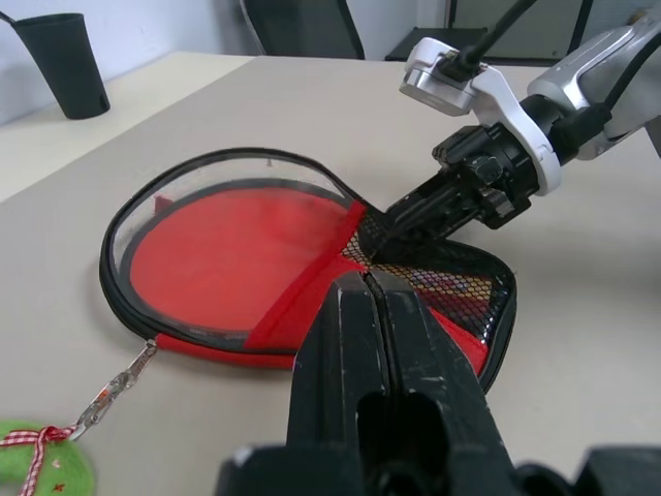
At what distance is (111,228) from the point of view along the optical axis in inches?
12.01

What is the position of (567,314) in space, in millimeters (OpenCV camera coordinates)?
(143, 39, 242)

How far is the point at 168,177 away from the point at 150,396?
0.19 metres

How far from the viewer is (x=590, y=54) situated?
0.749ft

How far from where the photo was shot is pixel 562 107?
0.751 feet

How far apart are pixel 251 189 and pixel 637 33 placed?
10.78 inches

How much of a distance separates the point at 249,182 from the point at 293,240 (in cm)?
8.7

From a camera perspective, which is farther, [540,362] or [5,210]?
[5,210]

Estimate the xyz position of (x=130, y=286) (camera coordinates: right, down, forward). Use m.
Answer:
(-0.130, 0.024, 0.263)

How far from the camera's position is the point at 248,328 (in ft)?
0.76

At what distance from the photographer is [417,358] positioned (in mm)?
65

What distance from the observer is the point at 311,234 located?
0.30m

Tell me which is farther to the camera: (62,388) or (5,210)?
(5,210)

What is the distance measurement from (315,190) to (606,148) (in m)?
0.20

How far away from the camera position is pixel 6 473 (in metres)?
0.19

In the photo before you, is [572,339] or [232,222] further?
[232,222]

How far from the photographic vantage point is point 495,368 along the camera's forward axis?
200mm

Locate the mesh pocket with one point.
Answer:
(445, 291)
